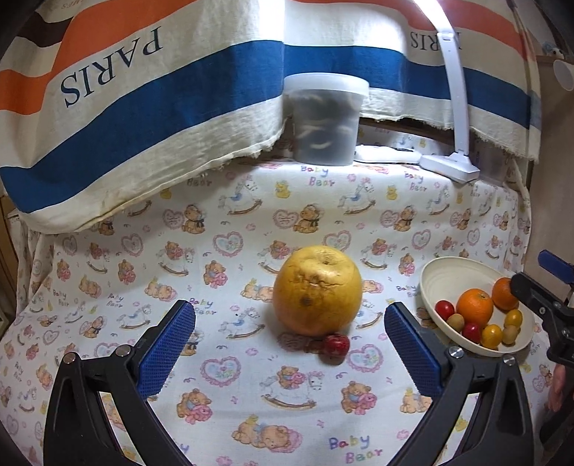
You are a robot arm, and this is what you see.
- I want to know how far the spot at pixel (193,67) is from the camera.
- about 151 millimetres
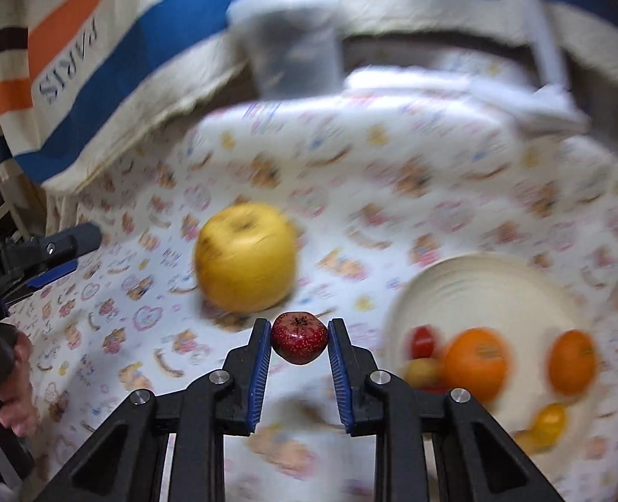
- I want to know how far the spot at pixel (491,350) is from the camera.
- about 118 millimetres
